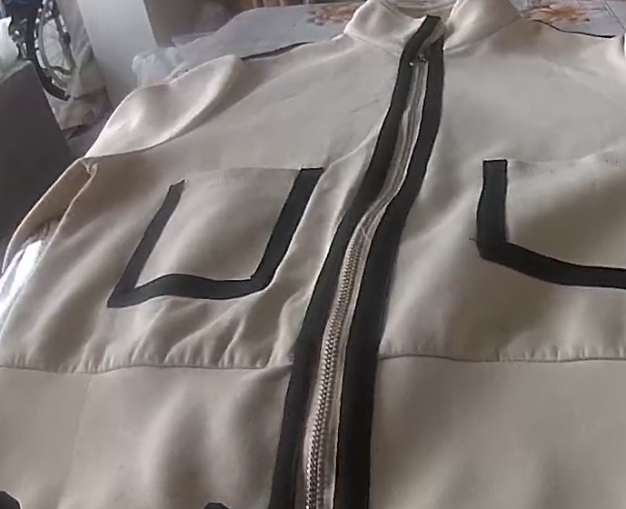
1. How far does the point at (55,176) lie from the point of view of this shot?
It's roughly 159.6 cm from the lens.
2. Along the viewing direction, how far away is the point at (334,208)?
Close to 35.7 cm.
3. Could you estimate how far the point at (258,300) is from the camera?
Close to 29.7 cm.
